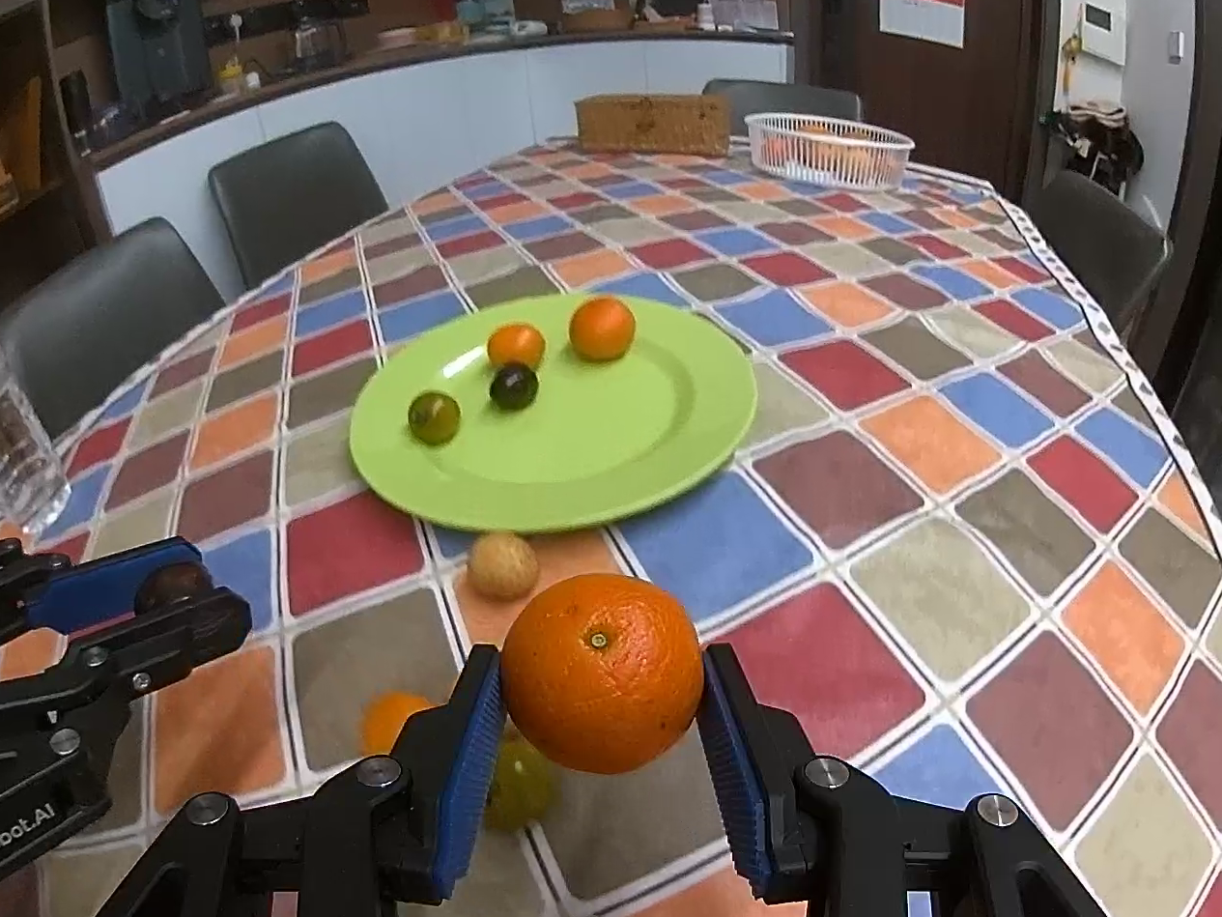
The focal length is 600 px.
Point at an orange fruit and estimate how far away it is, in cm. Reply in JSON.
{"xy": [600, 659], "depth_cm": 10.0}
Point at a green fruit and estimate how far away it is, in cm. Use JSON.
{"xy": [434, 415], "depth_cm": 29.4}
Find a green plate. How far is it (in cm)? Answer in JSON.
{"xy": [611, 441], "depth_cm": 30.0}
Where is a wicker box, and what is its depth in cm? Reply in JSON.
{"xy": [611, 123], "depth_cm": 85.9}
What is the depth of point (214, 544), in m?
0.27
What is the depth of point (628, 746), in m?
0.10
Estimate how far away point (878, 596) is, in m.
0.23
